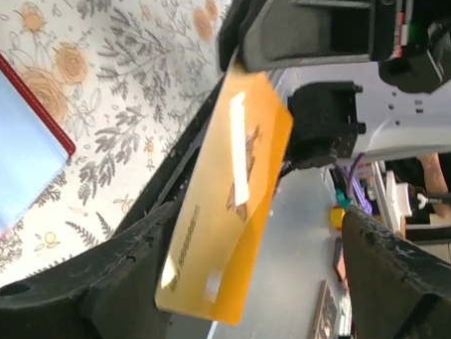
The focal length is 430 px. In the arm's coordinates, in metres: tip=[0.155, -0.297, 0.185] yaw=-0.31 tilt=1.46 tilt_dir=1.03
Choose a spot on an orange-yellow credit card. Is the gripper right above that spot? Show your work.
Orange-yellow credit card: at (216, 239)
Spot straight below the gripper: (242, 215)
Gap right in the image: about -0.011 m
Gap up in the image: about -0.011 m
Image right, in the arm's axes = (cos(yaw), sin(yaw)) = (cos(-0.31), sin(-0.31)) = (0.952, -0.305)
Image up, in the arm's axes = (-sin(yaw), cos(yaw)) = (0.305, 0.952)
Move = gap right * image right + gap up * image up = -0.011 * (0.952, -0.305) + (-0.011) * (0.305, 0.952) = (-0.014, -0.007) m
Goal = tip + move = (0.155, -0.297) + (-0.014, -0.007) = (0.141, -0.304) m
Distance to move = sqrt((-0.014)^2 + (-0.007)^2) = 0.016 m
Lined up (within 0.02 m)? 0.016 < 0.02, so yes
